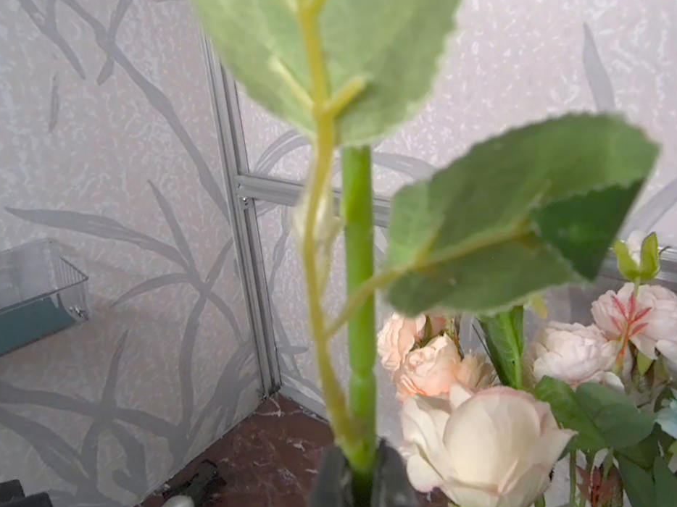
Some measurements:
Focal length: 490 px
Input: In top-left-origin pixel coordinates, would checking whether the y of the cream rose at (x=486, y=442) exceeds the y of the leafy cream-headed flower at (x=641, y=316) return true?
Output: yes
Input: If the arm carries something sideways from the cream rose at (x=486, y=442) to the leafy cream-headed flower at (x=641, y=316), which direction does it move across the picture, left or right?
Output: right
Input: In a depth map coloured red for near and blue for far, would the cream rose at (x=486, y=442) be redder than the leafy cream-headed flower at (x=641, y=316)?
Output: yes
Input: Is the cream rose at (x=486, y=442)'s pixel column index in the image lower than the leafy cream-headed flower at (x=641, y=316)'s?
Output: yes
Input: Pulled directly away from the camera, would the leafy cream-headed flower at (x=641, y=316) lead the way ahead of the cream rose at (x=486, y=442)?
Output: yes
